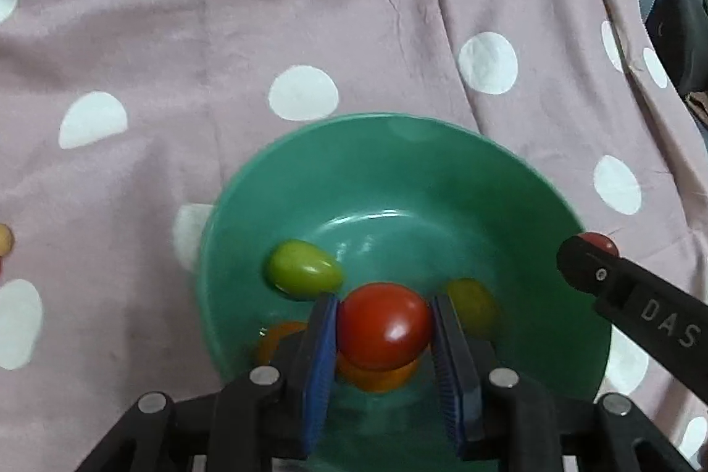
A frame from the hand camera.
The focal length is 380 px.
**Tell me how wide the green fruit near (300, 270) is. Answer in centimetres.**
Maybe 4.4 cm.

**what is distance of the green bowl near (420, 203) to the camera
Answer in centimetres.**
It's 26.4 cm away.

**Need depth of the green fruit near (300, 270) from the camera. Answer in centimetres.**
The depth is 20.6 cm.

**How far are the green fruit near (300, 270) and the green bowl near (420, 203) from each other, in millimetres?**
They're about 99 mm apart.

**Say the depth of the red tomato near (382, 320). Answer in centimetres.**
I'd estimate 10.5 cm.

